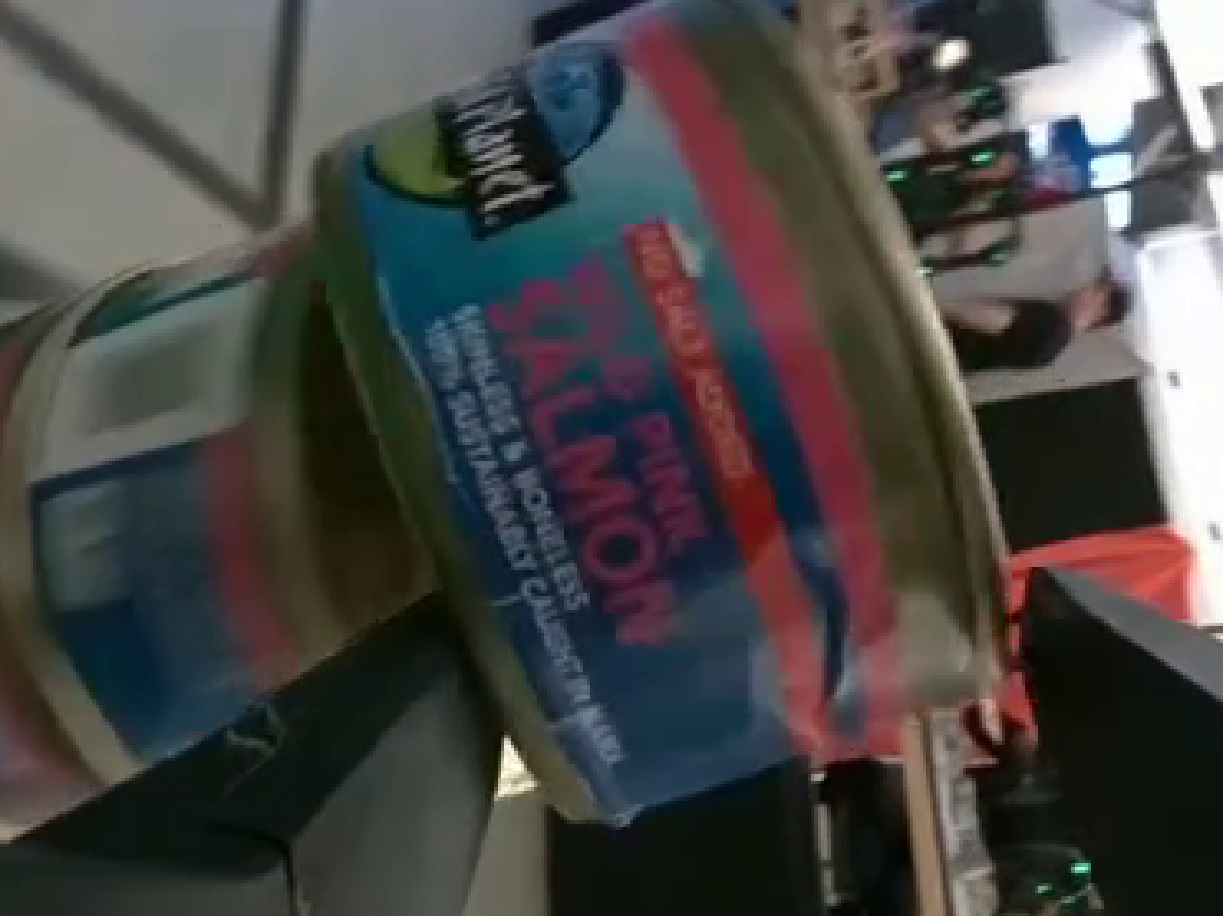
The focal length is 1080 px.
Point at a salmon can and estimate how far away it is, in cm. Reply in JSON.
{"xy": [634, 311], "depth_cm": 9.6}
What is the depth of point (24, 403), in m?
0.13
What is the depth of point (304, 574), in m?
0.12
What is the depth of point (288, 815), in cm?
6.1
